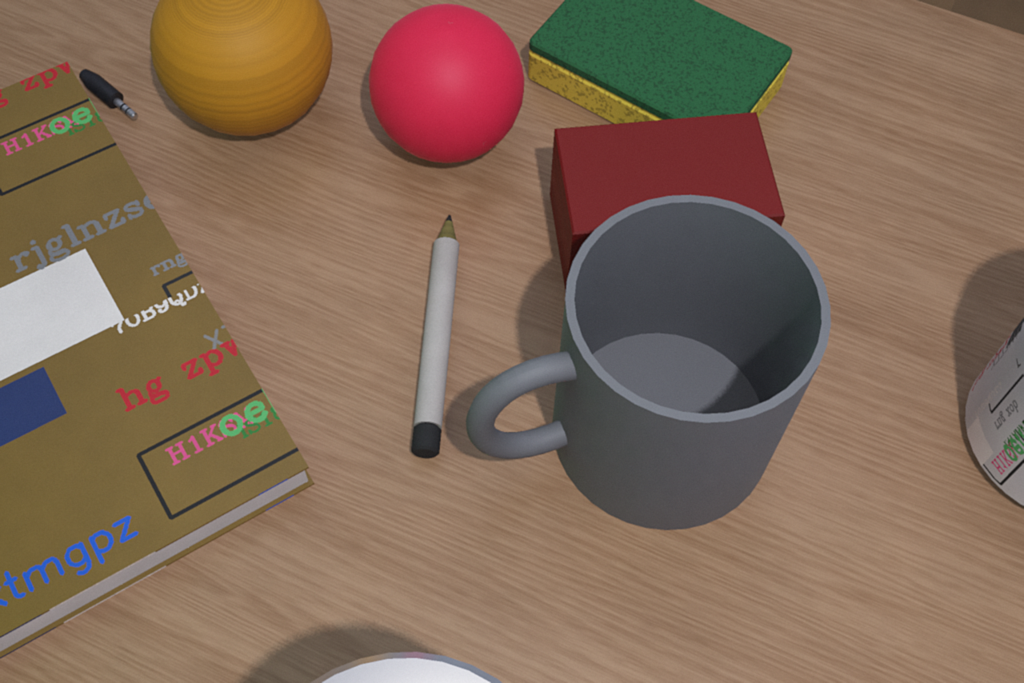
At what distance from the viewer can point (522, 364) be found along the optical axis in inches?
15.35

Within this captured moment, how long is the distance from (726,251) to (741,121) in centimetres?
8.5

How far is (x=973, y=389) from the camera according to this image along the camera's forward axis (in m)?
0.467

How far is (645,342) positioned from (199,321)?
0.179 m

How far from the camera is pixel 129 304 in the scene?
47.4 cm

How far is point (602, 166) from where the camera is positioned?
1.555 feet

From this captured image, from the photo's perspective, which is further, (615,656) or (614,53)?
(614,53)

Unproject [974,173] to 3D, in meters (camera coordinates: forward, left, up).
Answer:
(0.534, -0.208, 0.076)

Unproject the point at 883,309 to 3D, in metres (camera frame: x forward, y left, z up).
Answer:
(0.498, -0.156, 0.013)

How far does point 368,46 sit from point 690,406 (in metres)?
0.237

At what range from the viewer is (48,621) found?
16.72 inches

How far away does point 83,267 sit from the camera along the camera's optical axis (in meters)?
0.482

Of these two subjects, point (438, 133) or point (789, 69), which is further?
point (789, 69)

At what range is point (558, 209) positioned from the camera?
495 millimetres

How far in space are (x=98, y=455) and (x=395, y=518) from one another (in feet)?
0.370

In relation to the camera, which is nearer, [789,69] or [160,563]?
[160,563]

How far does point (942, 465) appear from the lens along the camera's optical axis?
464mm
